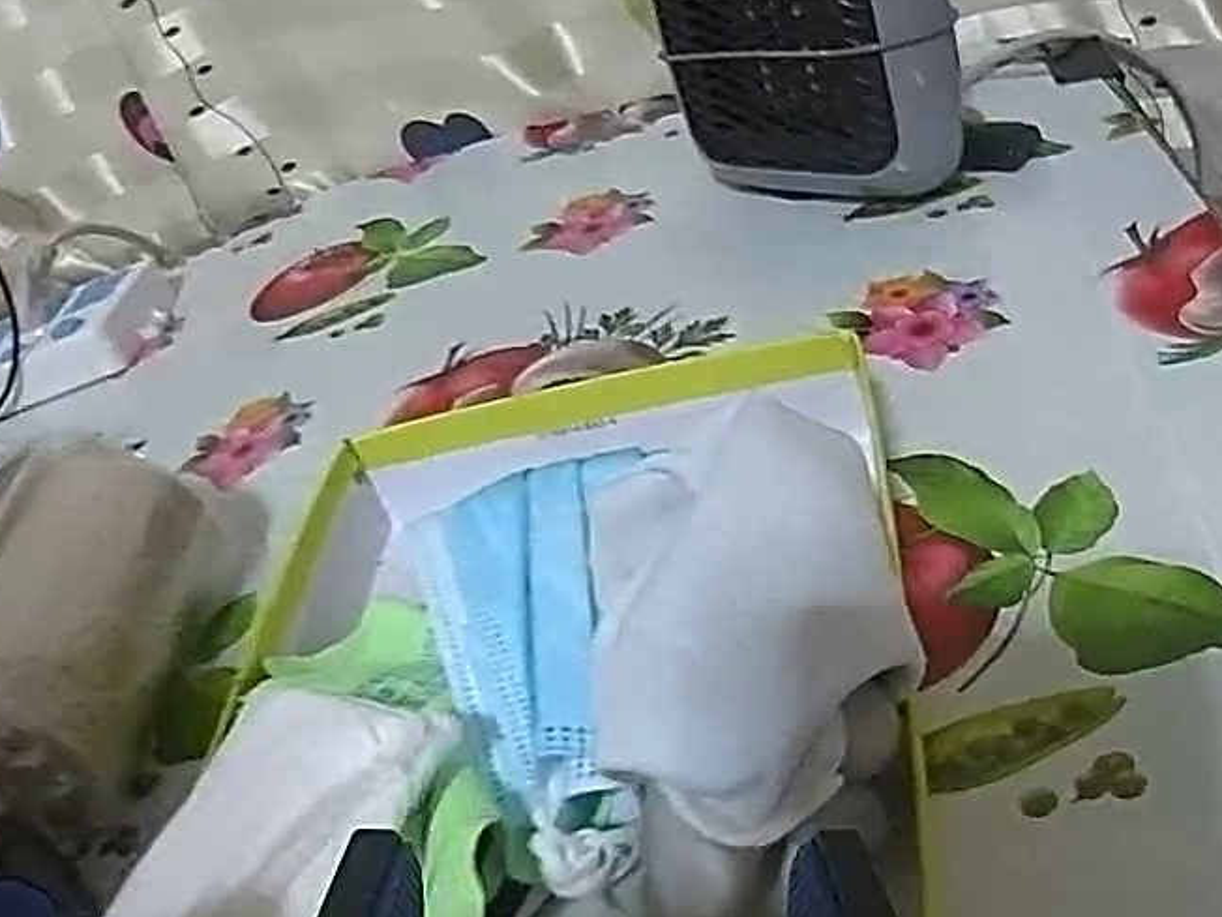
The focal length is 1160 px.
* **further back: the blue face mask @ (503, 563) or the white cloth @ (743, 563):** blue face mask
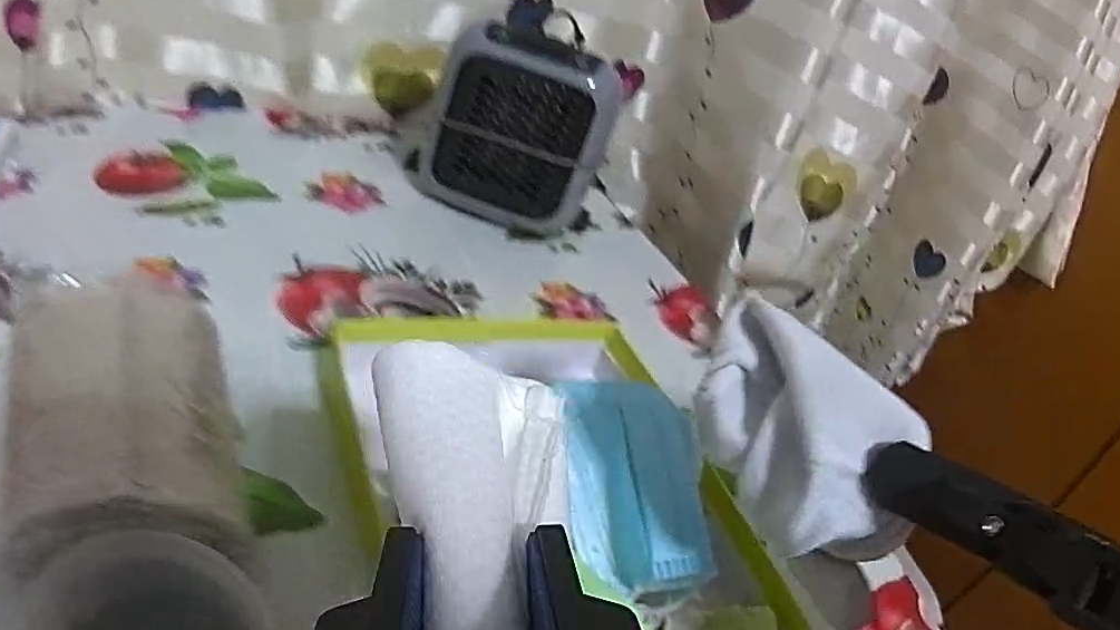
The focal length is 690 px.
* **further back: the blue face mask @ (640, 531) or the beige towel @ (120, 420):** blue face mask
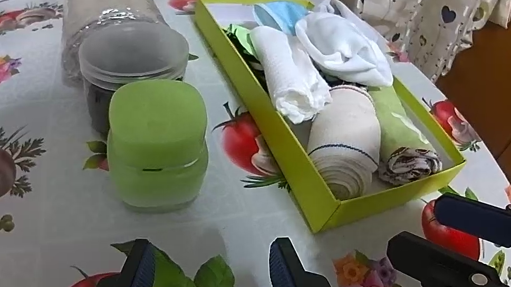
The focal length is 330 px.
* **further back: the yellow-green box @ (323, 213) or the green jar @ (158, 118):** yellow-green box
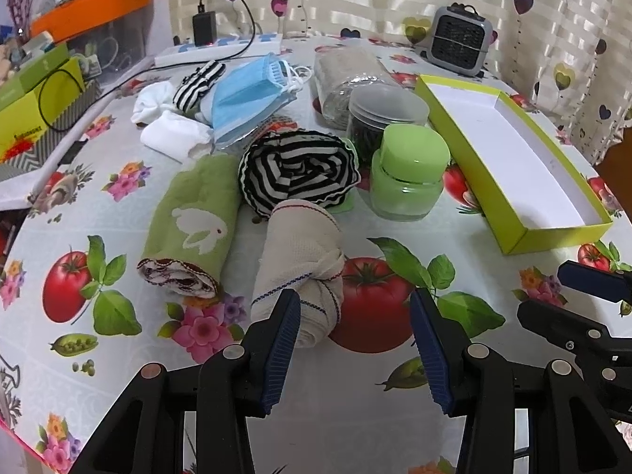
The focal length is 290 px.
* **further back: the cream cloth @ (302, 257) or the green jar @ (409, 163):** green jar
